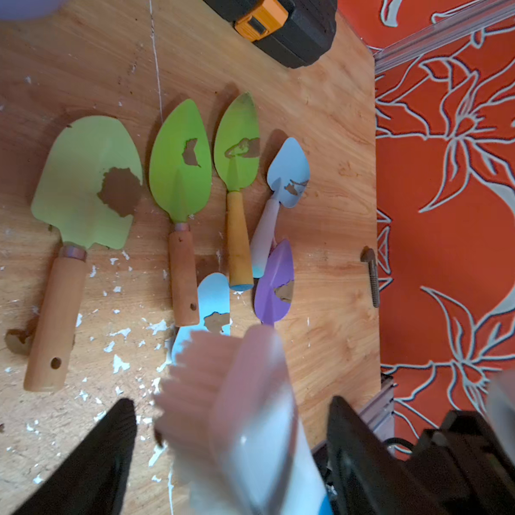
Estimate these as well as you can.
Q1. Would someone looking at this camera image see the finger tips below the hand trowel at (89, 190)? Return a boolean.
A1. True.

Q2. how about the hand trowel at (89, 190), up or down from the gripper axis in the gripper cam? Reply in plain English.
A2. In the gripper's camera frame, the direction toward the hand trowel at (89, 190) is up.

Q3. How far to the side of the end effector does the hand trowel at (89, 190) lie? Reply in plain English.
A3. The side offset from the fingertips to the hand trowel at (89, 190) works out to 4.3 in left.

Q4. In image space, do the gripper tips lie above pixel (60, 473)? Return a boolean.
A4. True.

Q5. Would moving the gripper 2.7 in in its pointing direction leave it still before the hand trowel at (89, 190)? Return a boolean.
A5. true

